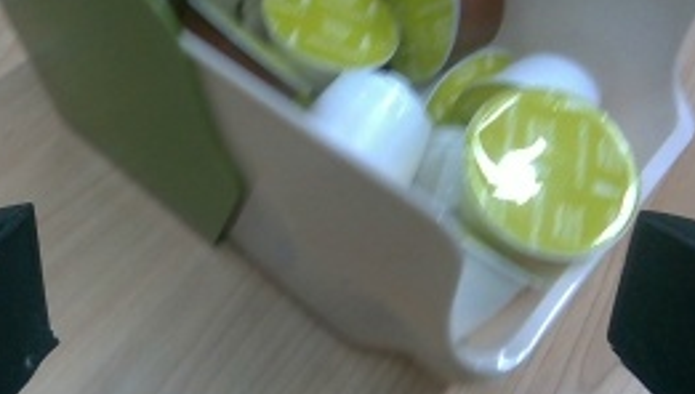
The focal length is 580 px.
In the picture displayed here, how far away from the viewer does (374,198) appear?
131mm

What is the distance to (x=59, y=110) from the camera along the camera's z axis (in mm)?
278

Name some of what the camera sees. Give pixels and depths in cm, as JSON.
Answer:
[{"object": "green sleeve", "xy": [97, 62], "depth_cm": 19.6}, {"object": "lime-lidded capsule", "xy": [549, 174], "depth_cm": 17.8}, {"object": "tray", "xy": [403, 278], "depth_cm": 14.7}]

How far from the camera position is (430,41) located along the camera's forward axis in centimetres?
21.9

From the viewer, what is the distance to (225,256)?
0.240 m

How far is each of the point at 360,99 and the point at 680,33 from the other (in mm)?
109

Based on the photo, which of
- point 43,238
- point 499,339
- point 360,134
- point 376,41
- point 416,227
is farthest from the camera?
point 43,238

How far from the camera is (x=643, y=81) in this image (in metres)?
0.221

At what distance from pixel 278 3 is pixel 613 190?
130 millimetres

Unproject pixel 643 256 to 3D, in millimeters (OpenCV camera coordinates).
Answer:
(41, 8, 86)

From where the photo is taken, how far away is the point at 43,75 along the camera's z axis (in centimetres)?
25.7

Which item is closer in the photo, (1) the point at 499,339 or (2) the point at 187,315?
(1) the point at 499,339

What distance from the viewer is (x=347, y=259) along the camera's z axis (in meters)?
0.162

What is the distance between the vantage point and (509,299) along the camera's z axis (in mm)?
176

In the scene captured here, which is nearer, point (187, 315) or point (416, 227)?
point (416, 227)

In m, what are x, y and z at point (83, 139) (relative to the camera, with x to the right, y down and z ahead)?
(-0.134, -0.029, 0.279)

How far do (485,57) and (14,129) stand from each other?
234 mm

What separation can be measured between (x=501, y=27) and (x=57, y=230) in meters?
0.209
